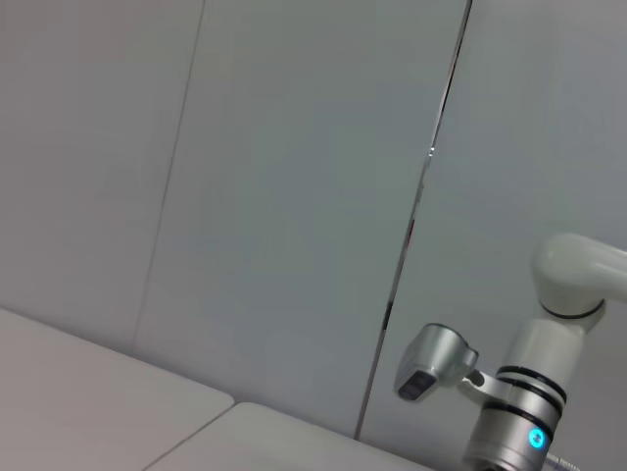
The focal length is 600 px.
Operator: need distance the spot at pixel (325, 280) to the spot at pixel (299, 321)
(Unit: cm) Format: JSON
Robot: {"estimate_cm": 7.3}
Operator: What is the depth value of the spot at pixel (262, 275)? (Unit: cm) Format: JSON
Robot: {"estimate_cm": 87.9}
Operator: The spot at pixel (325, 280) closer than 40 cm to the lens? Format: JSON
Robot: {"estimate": false}
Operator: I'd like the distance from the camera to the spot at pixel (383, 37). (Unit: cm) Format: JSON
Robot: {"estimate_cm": 81.2}
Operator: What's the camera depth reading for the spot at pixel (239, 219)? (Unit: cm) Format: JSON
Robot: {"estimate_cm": 88.5}
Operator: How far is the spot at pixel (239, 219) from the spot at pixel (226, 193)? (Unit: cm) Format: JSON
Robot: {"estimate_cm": 4.3}
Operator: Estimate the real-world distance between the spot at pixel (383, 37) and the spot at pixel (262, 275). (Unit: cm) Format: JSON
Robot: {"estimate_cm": 37.3}
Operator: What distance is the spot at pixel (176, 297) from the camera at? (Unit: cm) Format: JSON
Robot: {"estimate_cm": 91.9}
